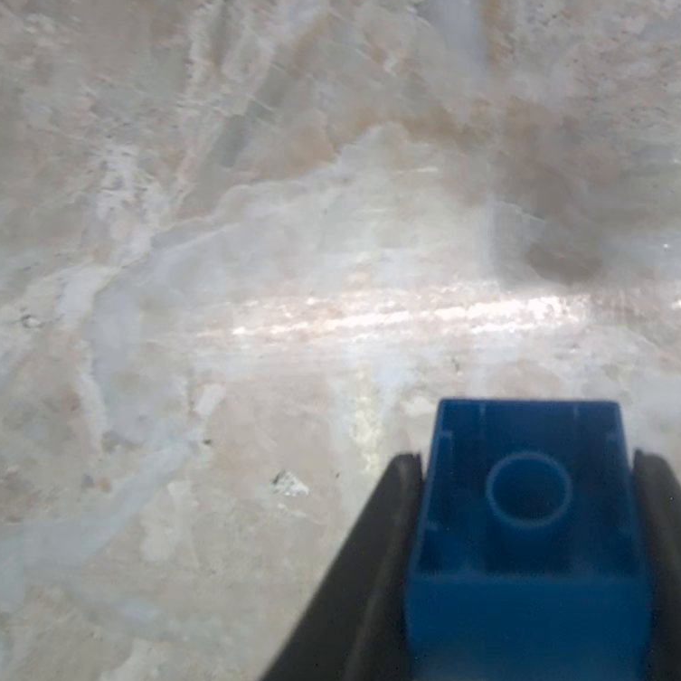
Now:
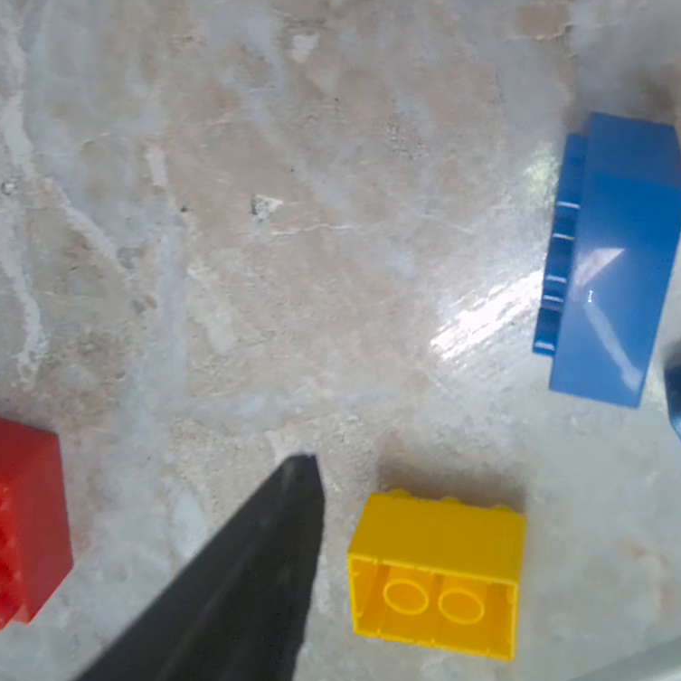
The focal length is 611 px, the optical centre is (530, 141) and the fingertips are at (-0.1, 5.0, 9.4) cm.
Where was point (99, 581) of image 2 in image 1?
out of view
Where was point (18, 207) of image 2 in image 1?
[27, 341]
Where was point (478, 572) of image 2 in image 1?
out of view
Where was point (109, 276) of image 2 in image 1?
[79, 444]
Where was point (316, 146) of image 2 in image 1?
[372, 473]
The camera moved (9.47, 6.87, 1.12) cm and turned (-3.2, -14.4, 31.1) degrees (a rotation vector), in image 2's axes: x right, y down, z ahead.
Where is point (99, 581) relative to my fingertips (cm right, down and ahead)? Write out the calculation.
Same point in image 1: out of view, so can't triangulate
Estimated depth ≈ 22.4 cm
Right of the camera ≈ -15.8 cm
Down from the camera ≈ 15.2 cm
From the fingertips = (right, down, depth) − fingertips = (-15.8, 15.2, 22.4) − (-0.1, 5.0, 9.4) = (-15.7, 10.2, 13.0) cm
Between the fingers? no
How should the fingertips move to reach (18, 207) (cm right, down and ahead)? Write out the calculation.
Same point in image 1: (27, 341)
Lens distortion: small
Without the rotation = (27, 341) rotated by (3.2, 14.4, -31.1) degrees = (379, 442)
Shift in x = 379 − 18 = 361 px
Pixels from centre = 379 − 530 = -151 px
Depth = (focal length × move right − pixels from centre × move ahead) ÷ shift = (611 × 9.47 − (-151) × 1.12) ÷ 361 = (5786.17 − (-169.12)) ÷ 361 = 5955.29 ÷ 361 = 16.5 cm
Right of the camera = (x − centre x) × depth ÷ focal length = (18 − 530) × 16.5 ÷ 611 = -13.8 cm
Down from the camera = (y − centre y) × depth ÷ focal length = (207 − 141) × 16.5 ÷ 611 = 1.8 cm
From the fingertips = (right, down, depth) − fingertips = (-13.8, 1.8, 16.5) − (-0.1, 5.0, 9.4) = (-13.7, -3.2, 7.1) cm
Between the fingers? no
